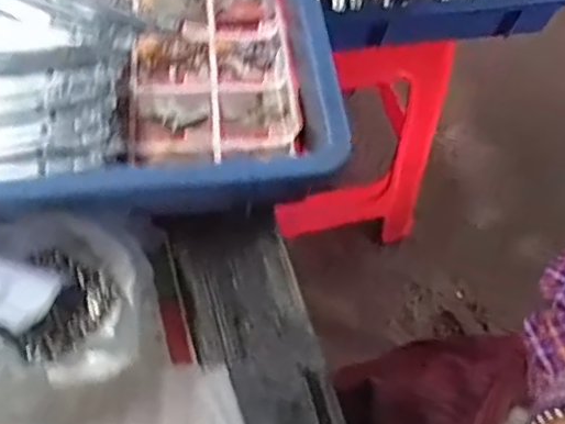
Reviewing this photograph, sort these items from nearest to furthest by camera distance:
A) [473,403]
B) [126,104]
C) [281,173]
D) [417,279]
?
[281,173] → [126,104] → [473,403] → [417,279]

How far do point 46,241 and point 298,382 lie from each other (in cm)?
16.6

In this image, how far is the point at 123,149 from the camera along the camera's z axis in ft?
1.461

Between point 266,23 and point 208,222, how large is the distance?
0.580 feet

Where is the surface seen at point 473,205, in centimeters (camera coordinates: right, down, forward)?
(32.6, -1.4, 121.3)

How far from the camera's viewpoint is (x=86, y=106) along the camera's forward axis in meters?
0.438

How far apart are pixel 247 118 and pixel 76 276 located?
160mm

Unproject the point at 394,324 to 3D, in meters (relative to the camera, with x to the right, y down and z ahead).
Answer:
(0.165, 0.164, 1.069)

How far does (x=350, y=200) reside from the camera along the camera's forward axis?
3.429ft

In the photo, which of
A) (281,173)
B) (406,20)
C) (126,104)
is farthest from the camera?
(406,20)

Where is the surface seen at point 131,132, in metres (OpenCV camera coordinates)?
(-0.106, -0.056, 0.475)

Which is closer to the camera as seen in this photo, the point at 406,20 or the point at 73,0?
the point at 73,0

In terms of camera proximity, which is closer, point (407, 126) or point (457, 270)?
point (407, 126)

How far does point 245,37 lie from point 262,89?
5.2 cm

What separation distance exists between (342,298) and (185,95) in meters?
0.628

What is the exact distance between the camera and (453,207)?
119.8 centimetres

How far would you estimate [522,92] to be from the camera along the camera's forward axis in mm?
1261

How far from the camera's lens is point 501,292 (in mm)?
1173

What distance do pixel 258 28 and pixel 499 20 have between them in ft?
1.051

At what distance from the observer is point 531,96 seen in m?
1.269

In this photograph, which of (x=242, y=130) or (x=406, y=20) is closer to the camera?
(x=242, y=130)

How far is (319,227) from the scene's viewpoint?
1081 mm

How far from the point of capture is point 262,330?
0.429 metres
